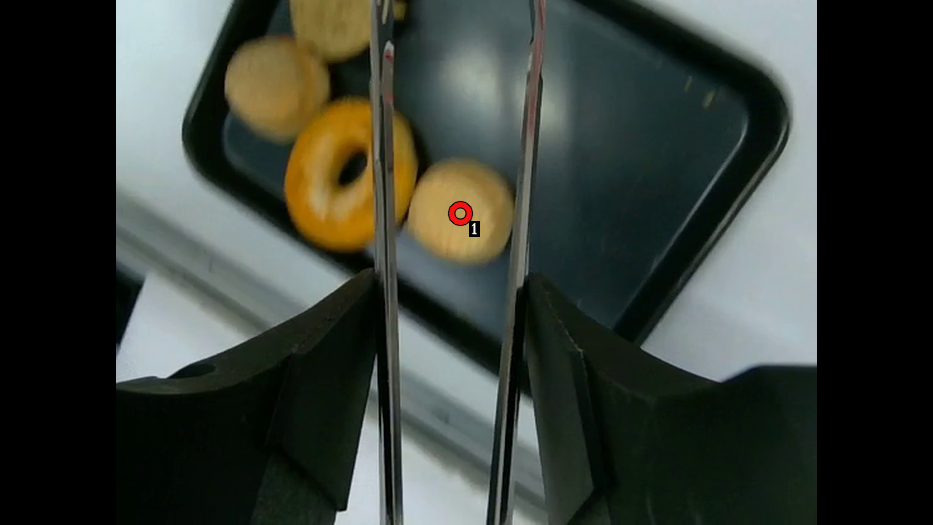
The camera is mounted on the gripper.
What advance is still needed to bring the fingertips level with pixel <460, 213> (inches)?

4.4 inches.

